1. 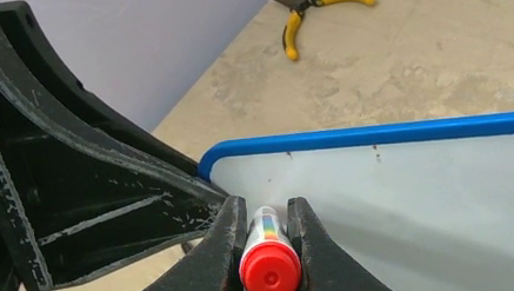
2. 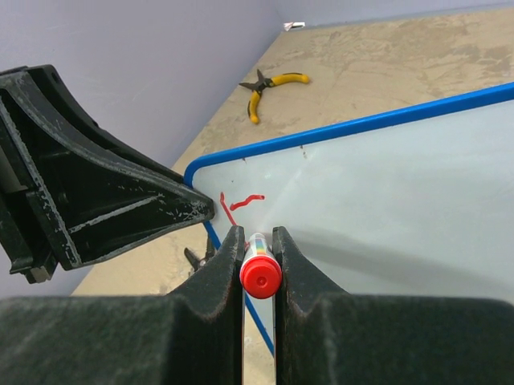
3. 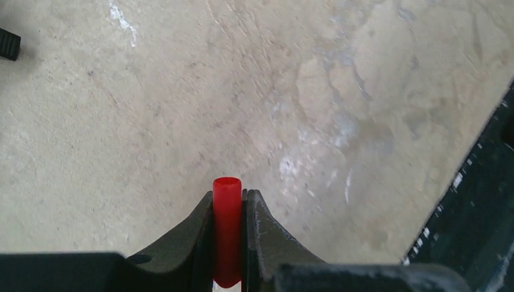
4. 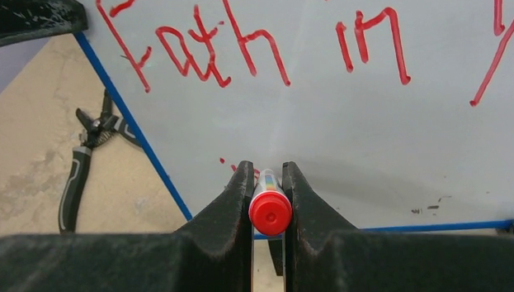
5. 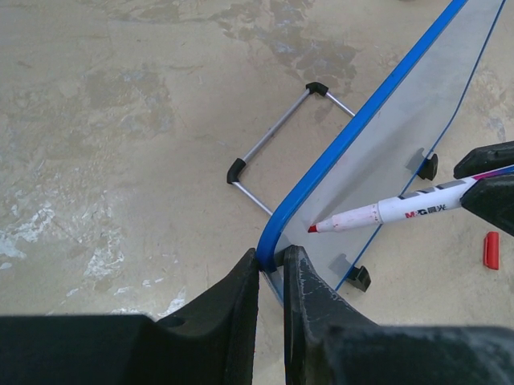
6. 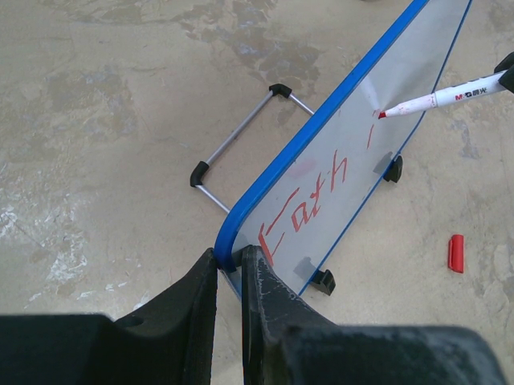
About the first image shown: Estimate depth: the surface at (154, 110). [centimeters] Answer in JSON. {"estimate_cm": 65}
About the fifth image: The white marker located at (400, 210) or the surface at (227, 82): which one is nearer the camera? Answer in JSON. {"estimate": "white marker located at (400, 210)"}
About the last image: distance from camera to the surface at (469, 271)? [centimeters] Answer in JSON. {"estimate_cm": 38}
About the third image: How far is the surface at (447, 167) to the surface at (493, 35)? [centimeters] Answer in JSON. {"estimate_cm": 10}
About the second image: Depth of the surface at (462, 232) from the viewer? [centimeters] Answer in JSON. {"estimate_cm": 16}
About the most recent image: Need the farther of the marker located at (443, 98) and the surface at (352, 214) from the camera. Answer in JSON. {"estimate": "surface at (352, 214)"}
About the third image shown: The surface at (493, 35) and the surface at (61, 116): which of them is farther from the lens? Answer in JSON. {"estimate": "surface at (493, 35)"}
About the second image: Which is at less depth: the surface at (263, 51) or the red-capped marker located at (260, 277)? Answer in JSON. {"estimate": "red-capped marker located at (260, 277)"}
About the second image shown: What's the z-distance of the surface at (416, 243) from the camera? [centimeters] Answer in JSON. {"estimate_cm": 17}
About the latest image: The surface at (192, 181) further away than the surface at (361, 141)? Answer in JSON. {"estimate": true}
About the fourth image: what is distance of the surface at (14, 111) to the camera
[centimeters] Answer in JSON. {"estimate_cm": 48}
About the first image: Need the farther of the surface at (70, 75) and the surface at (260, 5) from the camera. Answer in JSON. {"estimate": "surface at (260, 5)"}
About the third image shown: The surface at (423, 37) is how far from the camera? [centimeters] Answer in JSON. {"estimate_cm": 21}
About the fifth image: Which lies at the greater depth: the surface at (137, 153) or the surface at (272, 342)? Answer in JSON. {"estimate": "surface at (137, 153)"}
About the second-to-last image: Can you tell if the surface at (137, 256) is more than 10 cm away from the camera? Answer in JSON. {"estimate": true}
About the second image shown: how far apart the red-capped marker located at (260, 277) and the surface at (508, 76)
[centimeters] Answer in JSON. {"estimate_cm": 42}
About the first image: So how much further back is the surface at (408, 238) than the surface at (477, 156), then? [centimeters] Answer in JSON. {"estimate_cm": 3}
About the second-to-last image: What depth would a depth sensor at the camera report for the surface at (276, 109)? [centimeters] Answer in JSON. {"estimate_cm": 37}
